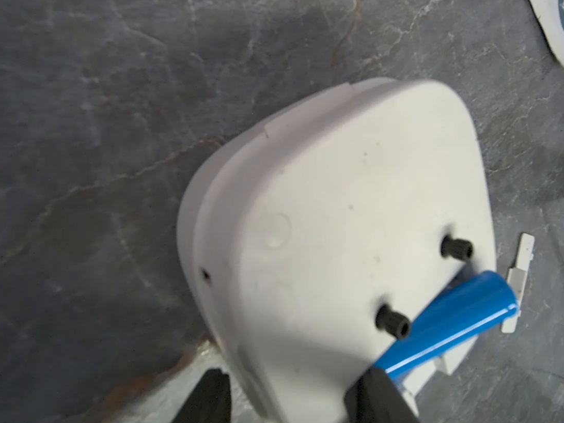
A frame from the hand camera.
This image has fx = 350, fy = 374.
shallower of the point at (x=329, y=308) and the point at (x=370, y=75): point at (x=329, y=308)
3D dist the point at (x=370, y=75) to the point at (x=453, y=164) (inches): 2.0
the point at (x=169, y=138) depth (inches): 3.7
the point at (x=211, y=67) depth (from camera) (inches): 3.8
